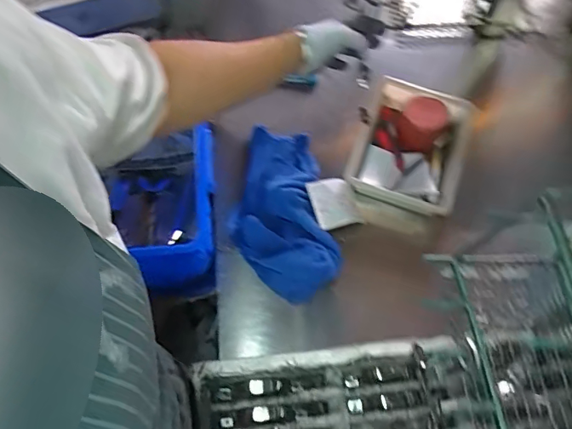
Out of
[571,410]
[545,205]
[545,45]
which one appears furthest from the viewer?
[545,45]

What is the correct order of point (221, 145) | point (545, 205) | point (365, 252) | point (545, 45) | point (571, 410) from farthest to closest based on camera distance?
point (545, 45), point (221, 145), point (365, 252), point (571, 410), point (545, 205)

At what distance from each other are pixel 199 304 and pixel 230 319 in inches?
15.84

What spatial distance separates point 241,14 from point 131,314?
1092 millimetres

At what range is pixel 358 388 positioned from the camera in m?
0.668

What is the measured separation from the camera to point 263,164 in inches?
32.63

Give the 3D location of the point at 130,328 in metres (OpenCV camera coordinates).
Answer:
(-0.097, 0.072, 0.305)

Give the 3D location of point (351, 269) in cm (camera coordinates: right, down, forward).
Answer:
(10.7, 8.9, 78.8)

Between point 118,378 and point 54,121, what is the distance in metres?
0.152

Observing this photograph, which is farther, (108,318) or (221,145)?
(221,145)

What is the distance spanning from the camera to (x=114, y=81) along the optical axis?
353 millimetres

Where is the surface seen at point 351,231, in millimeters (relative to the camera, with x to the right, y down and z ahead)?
(109, 29, 803)

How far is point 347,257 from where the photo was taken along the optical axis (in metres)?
0.796

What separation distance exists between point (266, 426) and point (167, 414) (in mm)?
298

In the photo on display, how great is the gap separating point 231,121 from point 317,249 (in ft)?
1.017

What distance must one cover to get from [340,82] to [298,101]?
9.3 centimetres

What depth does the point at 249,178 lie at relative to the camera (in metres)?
0.828

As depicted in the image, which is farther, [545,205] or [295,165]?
[295,165]

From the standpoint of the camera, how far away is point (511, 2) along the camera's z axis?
3.413 feet

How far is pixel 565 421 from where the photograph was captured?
0.624 metres

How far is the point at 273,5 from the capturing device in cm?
115.6

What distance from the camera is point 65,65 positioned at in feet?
1.020
